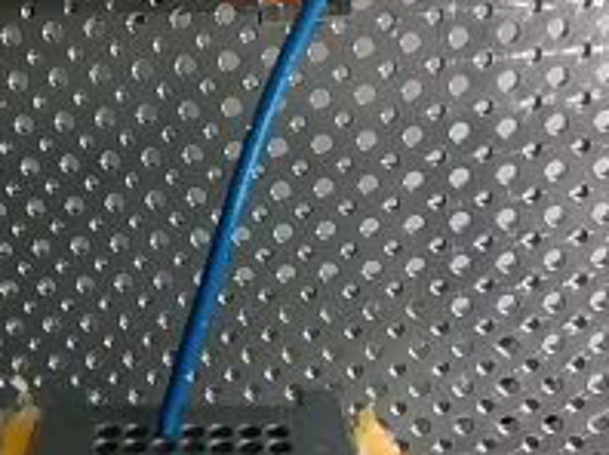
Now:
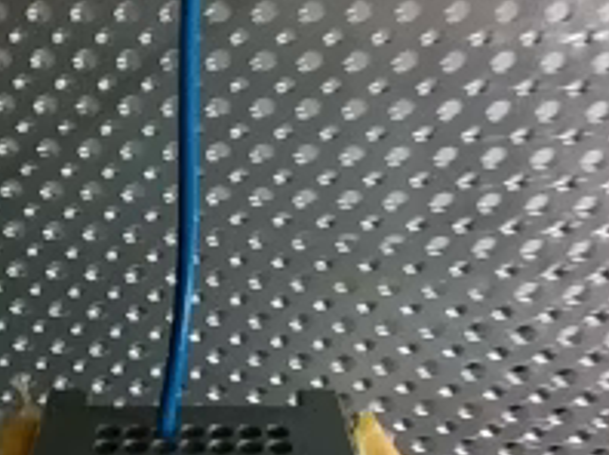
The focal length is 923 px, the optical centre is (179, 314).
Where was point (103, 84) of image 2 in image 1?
[88, 185]
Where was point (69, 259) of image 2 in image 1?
[68, 350]
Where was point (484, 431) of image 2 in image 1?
out of view
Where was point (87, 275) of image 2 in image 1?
[87, 363]
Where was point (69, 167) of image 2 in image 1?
[61, 263]
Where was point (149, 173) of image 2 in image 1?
[137, 262]
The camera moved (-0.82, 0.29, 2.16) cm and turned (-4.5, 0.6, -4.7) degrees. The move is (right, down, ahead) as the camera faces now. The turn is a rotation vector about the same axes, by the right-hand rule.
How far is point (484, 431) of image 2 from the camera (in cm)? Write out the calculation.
Same point in image 1: out of view, so can't triangulate
Depth by eye: about 44.7 cm
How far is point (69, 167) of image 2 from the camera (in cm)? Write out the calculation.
Same point in image 1: (61, 263)
Lens distortion: small
With the camera's turn undone = (61, 263) rotated by (4.5, -0.6, 4.7) degrees = (58, 180)
Parallax in y = 180 - 167 = 13 px
Pixels from centre = 180 - 314 = -134 px
Depth = (focal length * move down - pixels from centre * move ahead) / parallax = (923 * 0.29 - (-134) * 2.16) / 13 = (267.67 - (-289.44)) / 13 = 557.11 / 13 = 42.9 cm
